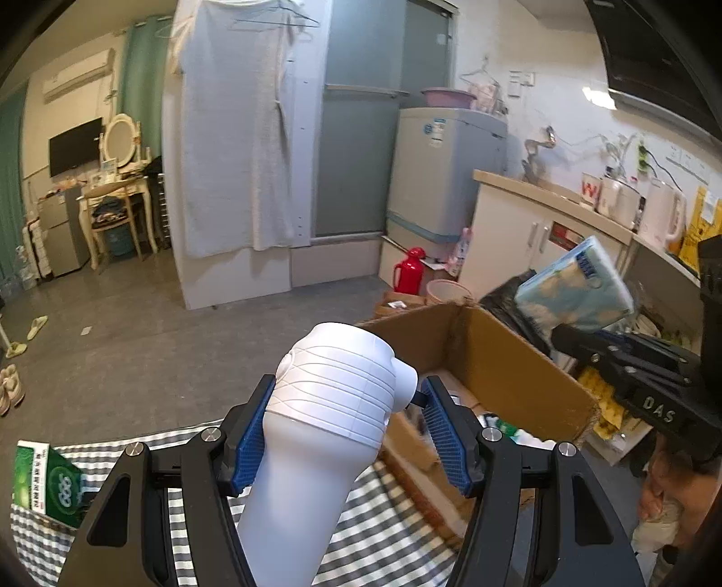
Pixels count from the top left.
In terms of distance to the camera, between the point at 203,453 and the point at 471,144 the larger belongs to the point at 471,144.
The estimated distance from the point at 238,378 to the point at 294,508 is 104.0 cm.
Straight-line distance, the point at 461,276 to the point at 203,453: 136.0 cm.
